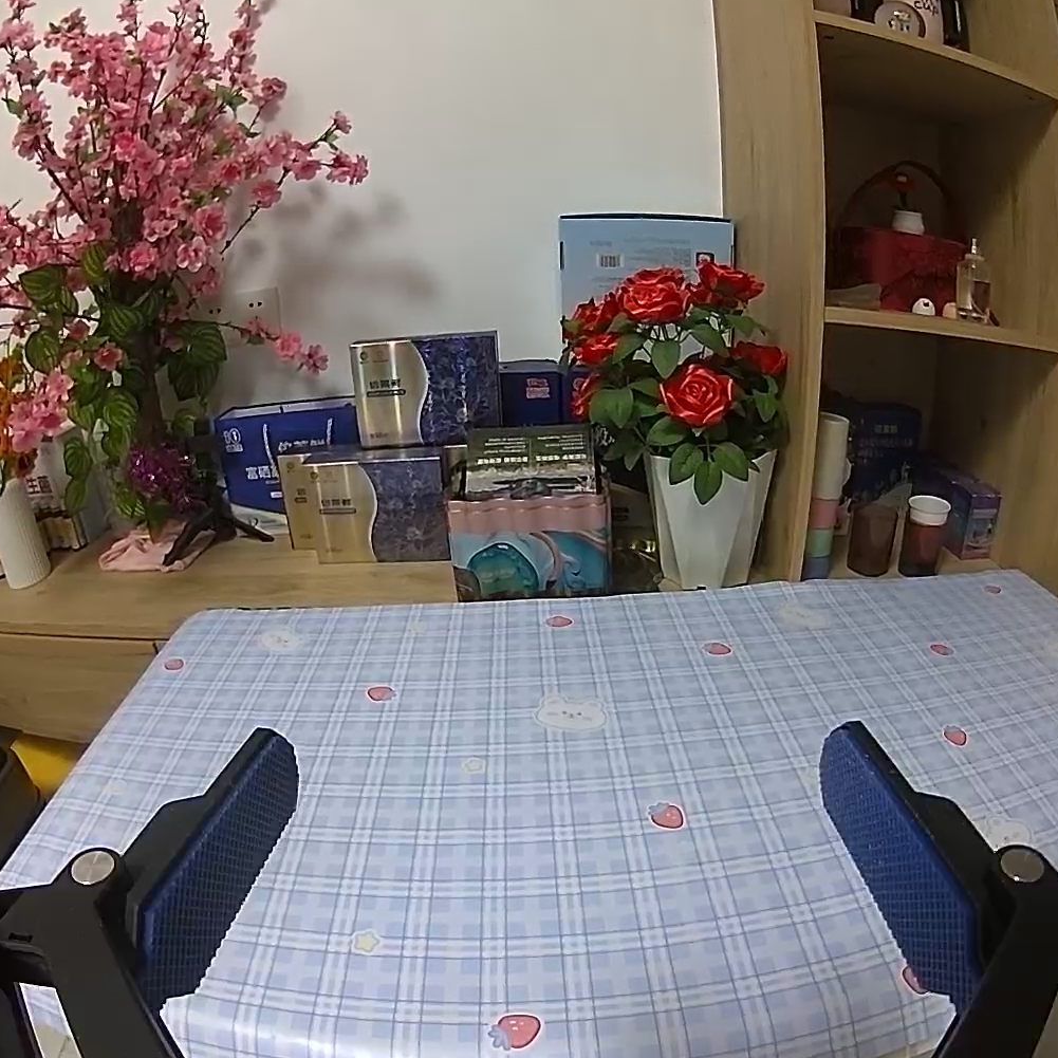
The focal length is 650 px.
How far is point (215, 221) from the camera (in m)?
0.57
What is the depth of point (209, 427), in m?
0.98
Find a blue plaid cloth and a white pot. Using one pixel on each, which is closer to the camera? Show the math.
Blue plaid cloth: pixel (560, 877), depth: about 41.2 cm
White pot: pixel (707, 543), depth: about 81.4 cm
Compare the depths: 41.2 < 81.4
Closer to the camera: blue plaid cloth
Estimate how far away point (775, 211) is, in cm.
73.2
